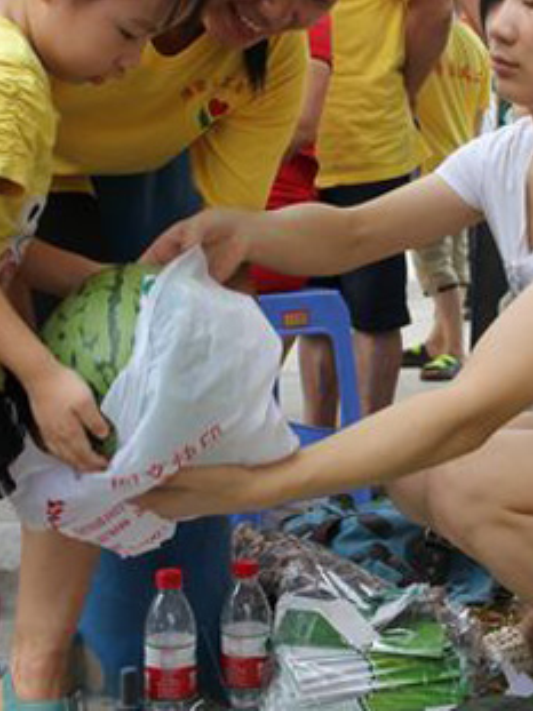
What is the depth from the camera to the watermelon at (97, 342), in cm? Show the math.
Edge pixels: (139, 264), (70, 369)
True span across the view ≈ 15.3 cm
Span in pixels = sqrt((139 - 70)^2 + (369 - 264)^2) = 126 px
Focal length ≈ 1360 px
Depth = focal length * true span / span in pixels = 1360 * 15.3 / 126 = 165.1 cm
